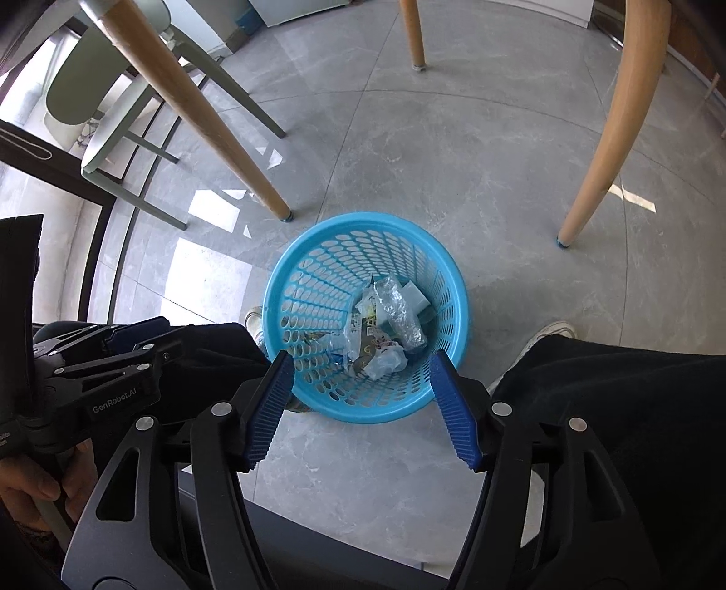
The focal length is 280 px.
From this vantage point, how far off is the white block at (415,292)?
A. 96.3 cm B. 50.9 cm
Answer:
B
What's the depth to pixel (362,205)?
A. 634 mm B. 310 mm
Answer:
A
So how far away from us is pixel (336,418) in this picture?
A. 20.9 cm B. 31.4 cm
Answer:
B
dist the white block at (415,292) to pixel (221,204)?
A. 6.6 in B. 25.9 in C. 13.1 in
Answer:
B
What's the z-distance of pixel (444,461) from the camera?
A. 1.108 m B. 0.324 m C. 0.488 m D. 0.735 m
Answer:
C
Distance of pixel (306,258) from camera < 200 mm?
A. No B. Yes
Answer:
A
